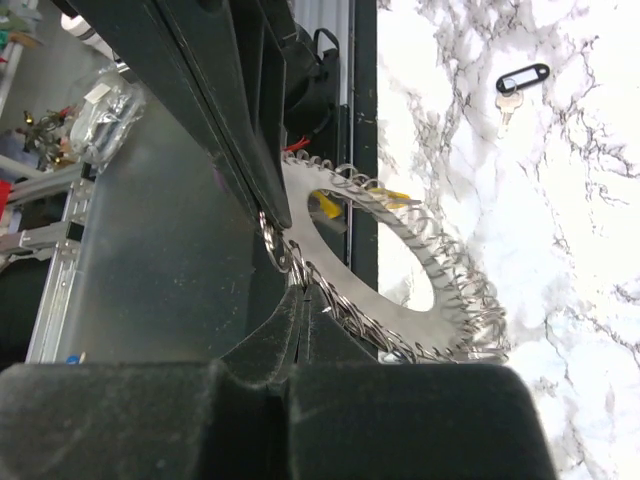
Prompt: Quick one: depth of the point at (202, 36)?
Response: ~11.5 cm

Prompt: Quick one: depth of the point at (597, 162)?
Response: ~33.8 cm

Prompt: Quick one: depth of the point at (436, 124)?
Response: ~42.3 cm

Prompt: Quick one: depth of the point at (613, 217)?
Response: ~32.0 cm

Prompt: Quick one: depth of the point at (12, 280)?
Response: ~85.0 cm

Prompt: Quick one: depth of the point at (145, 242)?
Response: ~59.8 cm

